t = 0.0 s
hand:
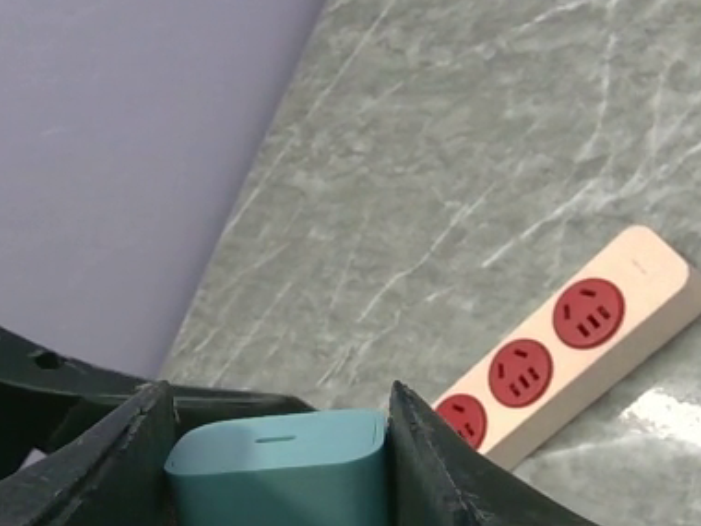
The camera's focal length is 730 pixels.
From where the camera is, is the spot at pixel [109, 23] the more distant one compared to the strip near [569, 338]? Yes.
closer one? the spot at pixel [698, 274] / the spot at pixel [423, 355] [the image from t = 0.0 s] spot at pixel [698, 274]
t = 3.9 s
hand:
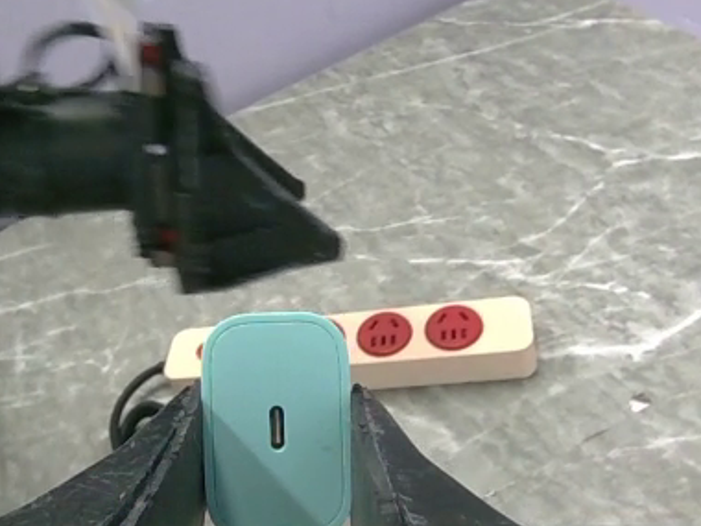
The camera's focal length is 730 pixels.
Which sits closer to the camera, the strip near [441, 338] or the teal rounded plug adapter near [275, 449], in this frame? teal rounded plug adapter
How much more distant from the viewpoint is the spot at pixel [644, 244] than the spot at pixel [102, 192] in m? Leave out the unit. 0.193
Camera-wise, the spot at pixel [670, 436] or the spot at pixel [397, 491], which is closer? spot at pixel [397, 491]
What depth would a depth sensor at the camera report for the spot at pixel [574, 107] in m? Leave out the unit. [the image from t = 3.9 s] 0.644
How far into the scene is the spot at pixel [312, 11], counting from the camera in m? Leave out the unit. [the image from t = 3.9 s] 0.807
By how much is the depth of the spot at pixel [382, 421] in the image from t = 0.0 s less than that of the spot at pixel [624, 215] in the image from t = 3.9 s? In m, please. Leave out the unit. 0.403
